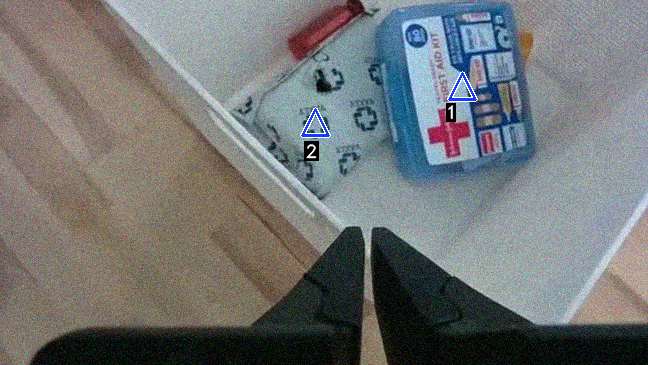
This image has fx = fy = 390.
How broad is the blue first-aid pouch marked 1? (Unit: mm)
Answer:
139 millimeters
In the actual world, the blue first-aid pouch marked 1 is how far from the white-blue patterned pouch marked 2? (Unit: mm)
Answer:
138 millimeters
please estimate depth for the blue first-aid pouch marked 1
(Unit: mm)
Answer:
359 millimeters
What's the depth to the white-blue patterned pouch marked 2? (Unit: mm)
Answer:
360 millimeters
